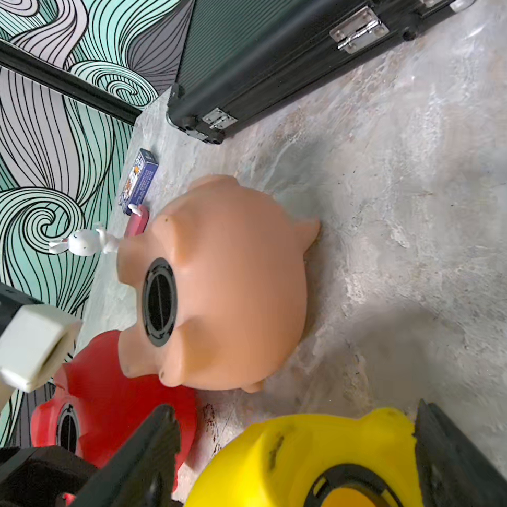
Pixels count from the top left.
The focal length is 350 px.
Should a gripper that must stay clear of the red piggy bank at (113, 401) avoid moving right from the peach-pink piggy bank at (238, 282), as seen by the camera?
no
Would a robot that believes the red piggy bank at (113, 401) is further left than the peach-pink piggy bank at (238, 282) in this view be mistaken?
no
If the items were numbered upward starting from the bottom of the picture, which of the peach-pink piggy bank at (238, 282) or the red piggy bank at (113, 401) gets the smaller number?
the red piggy bank
With scissors working up from the picture's bottom, which of the peach-pink piggy bank at (238, 282) or the red piggy bank at (113, 401) do they reach first?
the red piggy bank
